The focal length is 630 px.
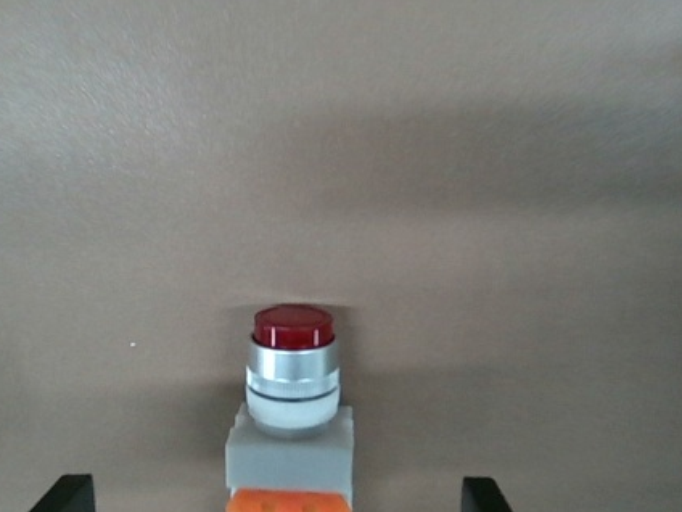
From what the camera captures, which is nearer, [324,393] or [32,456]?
[324,393]

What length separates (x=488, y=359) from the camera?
20.0cm

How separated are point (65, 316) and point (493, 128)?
0.474 feet

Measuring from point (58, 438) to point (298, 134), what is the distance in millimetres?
129

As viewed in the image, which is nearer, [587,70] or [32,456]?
[587,70]

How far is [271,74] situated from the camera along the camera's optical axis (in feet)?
0.59

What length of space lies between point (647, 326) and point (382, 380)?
0.09 metres

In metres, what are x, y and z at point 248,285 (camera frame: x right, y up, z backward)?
(-0.029, -0.009, -0.195)

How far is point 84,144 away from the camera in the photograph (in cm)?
18.4

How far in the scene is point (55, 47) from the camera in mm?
179

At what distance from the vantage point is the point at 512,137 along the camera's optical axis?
0.610ft

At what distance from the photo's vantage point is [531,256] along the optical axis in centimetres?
19.3

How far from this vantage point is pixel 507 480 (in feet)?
0.69

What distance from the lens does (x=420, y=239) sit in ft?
0.63

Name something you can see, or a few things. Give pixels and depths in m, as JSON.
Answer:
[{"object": "red button", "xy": [291, 438], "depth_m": 0.181}]

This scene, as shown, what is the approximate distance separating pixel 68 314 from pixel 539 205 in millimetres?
151

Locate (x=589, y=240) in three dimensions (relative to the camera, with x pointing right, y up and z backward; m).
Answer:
(0.076, 0.005, -0.193)

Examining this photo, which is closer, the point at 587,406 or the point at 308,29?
the point at 308,29
